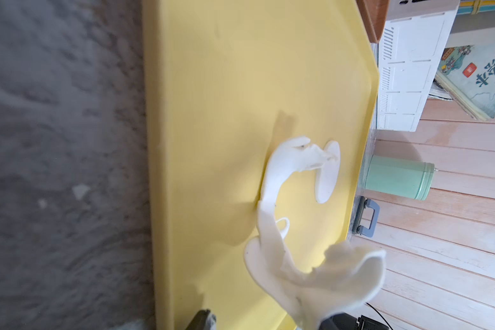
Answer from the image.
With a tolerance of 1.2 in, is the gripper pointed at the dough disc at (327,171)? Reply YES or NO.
NO
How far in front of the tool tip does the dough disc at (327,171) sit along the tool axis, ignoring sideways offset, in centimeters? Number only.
14.5
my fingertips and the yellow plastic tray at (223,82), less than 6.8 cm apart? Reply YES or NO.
NO
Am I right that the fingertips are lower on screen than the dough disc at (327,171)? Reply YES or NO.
YES
